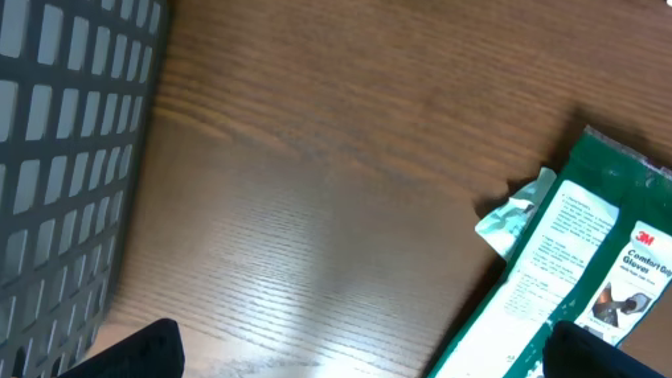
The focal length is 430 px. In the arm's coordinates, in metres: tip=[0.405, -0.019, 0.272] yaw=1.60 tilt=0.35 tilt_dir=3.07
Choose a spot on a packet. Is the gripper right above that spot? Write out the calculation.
Packet: pixel (623, 222)
Where the gripper would land: (346, 195)
Offset right in the picture: about 0.220 m
Offset up in the picture: about -0.015 m
Picture right, in the arm's axes = (cos(yaw), sin(yaw)) = (cos(1.60), sin(1.60)) = (-0.029, 1.000)
Picture up, in the arm's axes = (-sin(yaw), cos(yaw)) = (-1.000, -0.029)
Move = offset right * picture right + offset up * picture up = 0.220 * (-0.029, 1.000) + (-0.015) * (-1.000, -0.029) = (0.009, 0.220) m
New position = tip + move = (0.405, -0.019) + (0.009, 0.220) = (0.414, 0.201) m
Length of the move = sqrt(0.009^2 + 0.220^2) = 0.220 m
Lined up (within 0.02 m)? 0.220 >= 0.02, so no
